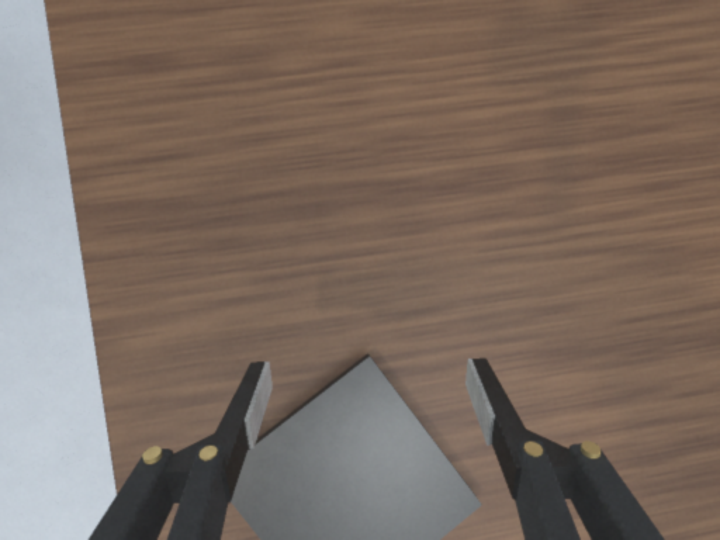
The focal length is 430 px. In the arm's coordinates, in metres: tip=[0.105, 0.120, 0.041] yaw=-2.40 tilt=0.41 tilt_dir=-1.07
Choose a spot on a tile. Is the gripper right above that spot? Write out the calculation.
Tile: at (352, 470)
Where the gripper would land: (354, 342)
Gap right in the image ≈ -0.004 m
Gap up in the image ≈ -0.065 m
Image right, in the arm's axes = (cos(yaw), sin(yaw)) = (cos(-2.40), sin(-2.40)) = (-0.737, -0.675)
Image up, in the arm's axes = (-sin(yaw), cos(yaw)) = (0.675, -0.737)
Move = gap right × image right + gap up × image up = -0.004 × (-0.737, -0.675) + (-0.065) × (0.675, -0.737) = (-0.041, 0.051) m
Target = tip + move = (0.105, 0.120) + (-0.041, 0.051) = (0.064, 0.171) m
Distance to move = √((-0.041)² + 0.051²) = 0.065 m
Lined up (within 0.02 m)? 0.065 ≥ 0.02, so no
